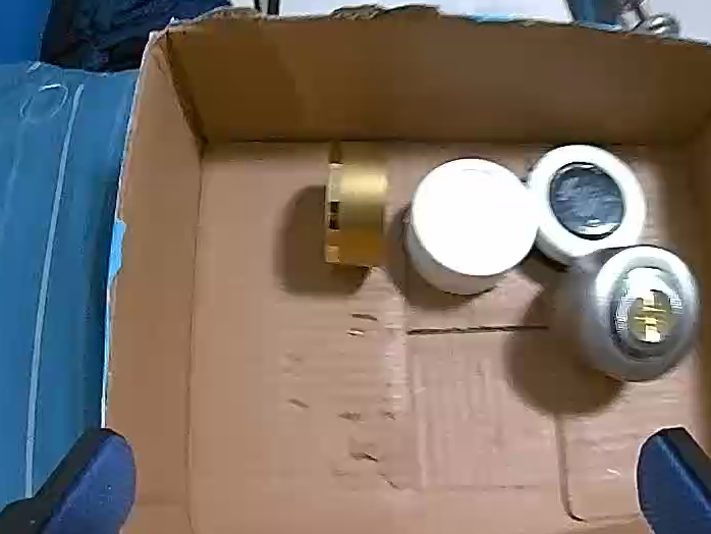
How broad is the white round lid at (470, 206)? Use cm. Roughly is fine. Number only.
7
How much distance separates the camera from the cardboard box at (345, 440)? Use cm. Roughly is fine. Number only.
32
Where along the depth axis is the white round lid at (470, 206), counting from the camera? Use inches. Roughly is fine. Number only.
13
